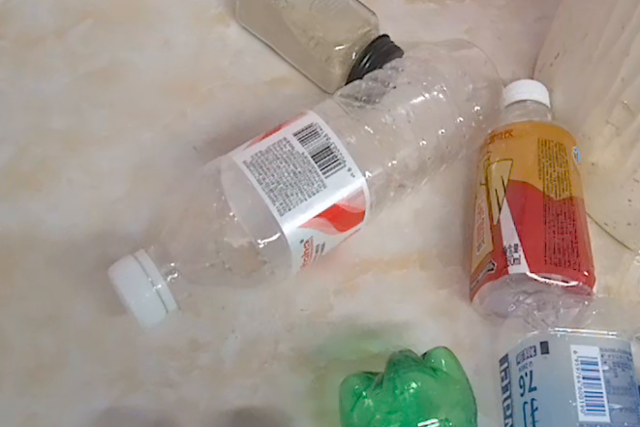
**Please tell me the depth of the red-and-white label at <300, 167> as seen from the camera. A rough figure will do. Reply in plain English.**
The range from the camera to the red-and-white label at <300, 167> is 31 centimetres.

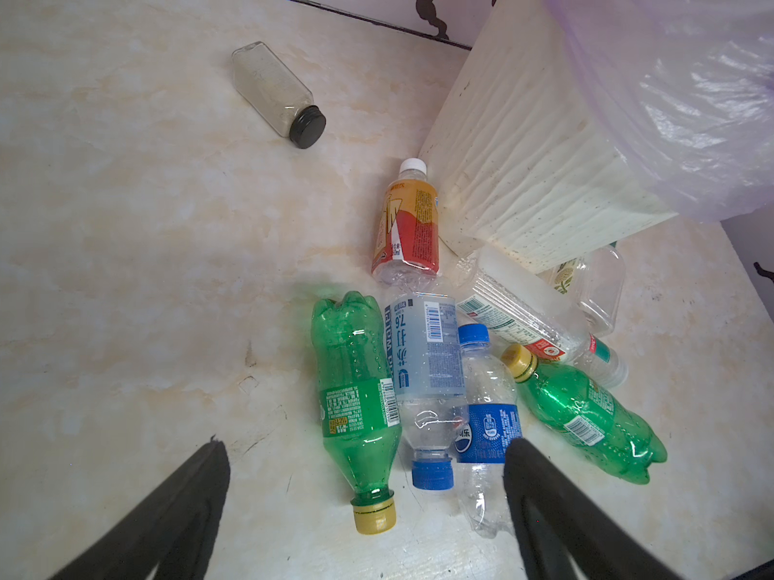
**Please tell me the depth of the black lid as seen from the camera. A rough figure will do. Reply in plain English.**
The range from the camera to the black lid is 34 centimetres.

